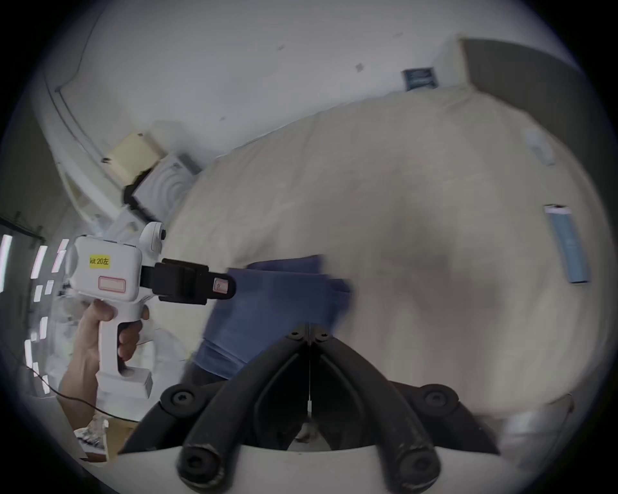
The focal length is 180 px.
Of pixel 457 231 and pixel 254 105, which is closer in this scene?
pixel 457 231

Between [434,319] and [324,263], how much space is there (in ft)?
0.577

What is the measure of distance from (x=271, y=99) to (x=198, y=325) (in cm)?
121.7

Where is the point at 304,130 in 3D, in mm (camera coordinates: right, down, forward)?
(-21, -497, 681)

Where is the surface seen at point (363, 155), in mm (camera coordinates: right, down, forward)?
(130, -216, 386)

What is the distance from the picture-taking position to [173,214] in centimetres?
98.2

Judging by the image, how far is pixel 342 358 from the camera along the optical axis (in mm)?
70

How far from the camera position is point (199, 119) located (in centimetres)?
102.7

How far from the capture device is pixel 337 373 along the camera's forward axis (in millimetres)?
63

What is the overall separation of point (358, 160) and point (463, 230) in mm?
274

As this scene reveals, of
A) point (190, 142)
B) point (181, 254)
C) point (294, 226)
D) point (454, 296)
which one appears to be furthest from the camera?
point (190, 142)

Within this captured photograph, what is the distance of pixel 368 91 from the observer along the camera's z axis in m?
0.732

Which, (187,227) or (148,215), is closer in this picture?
(187,227)

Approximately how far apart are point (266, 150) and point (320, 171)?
0.452 metres

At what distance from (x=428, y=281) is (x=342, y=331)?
0.411 feet

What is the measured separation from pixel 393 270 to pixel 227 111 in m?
1.407

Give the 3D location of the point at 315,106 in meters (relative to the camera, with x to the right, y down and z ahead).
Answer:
(0.041, -0.835, 0.877)

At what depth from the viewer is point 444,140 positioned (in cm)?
29.5

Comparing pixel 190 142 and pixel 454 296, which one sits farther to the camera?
pixel 190 142

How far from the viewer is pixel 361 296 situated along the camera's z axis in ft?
0.750

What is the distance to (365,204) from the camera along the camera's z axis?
1.007 ft

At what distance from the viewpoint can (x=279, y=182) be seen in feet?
1.591

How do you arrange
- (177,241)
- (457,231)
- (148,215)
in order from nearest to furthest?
(457,231) → (177,241) → (148,215)
